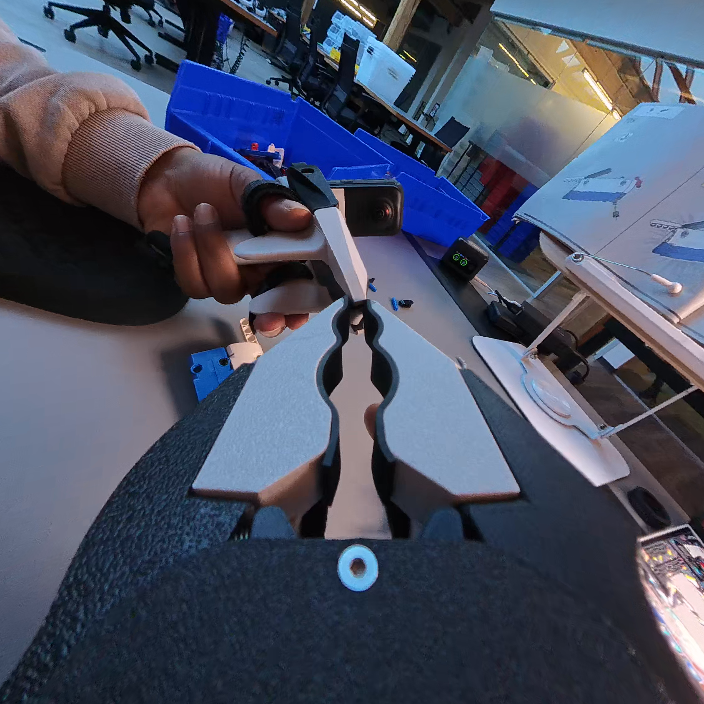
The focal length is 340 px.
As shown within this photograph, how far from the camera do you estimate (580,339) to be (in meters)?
2.32

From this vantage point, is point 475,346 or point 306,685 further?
point 475,346

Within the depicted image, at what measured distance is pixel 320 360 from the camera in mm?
97

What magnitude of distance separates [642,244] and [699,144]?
121 millimetres

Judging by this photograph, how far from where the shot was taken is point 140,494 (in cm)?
6.6

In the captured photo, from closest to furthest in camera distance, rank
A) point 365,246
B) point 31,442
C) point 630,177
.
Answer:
point 31,442 → point 630,177 → point 365,246

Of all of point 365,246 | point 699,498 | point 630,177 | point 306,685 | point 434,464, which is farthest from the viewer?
point 699,498

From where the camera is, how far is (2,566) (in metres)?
0.14

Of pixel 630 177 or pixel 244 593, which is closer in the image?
pixel 244 593

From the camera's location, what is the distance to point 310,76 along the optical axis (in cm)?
370.9

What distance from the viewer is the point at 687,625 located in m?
0.28

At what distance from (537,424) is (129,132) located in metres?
0.48

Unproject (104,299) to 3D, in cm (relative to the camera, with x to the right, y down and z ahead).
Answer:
(-15.5, -3.4, 21.4)

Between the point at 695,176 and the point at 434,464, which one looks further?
the point at 695,176

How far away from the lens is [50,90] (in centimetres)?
21.5

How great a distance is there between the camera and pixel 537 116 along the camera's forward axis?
163.19 inches

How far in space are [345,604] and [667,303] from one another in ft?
1.39

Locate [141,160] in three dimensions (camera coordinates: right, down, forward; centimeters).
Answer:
(-13.9, -12.8, 22.0)

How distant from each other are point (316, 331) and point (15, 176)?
28.8cm

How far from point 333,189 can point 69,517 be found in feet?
0.83

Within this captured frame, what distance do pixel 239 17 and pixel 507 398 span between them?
123.71 inches

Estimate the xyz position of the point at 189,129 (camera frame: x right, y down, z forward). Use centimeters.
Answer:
(-18.8, -25.9, 38.0)

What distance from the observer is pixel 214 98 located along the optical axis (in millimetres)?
425
